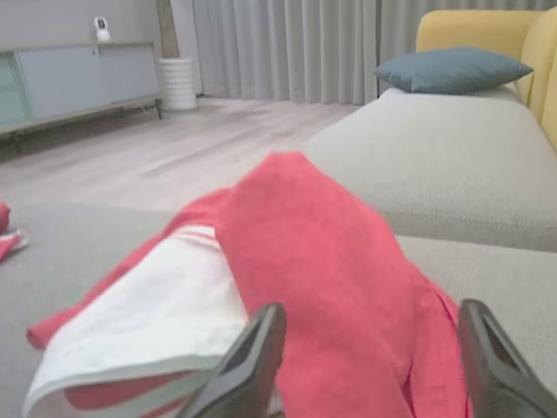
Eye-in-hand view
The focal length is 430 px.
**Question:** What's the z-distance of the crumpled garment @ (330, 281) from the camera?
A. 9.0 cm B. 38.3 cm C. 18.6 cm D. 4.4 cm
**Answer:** C

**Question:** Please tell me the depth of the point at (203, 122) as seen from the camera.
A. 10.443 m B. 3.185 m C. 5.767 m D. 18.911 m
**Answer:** B

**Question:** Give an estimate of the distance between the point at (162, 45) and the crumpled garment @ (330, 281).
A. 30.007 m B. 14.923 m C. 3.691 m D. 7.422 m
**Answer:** C

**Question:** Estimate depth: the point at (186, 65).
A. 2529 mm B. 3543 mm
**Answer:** B

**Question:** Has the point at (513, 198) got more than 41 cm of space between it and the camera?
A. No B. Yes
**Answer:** B

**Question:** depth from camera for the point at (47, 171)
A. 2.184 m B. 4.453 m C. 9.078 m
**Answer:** A

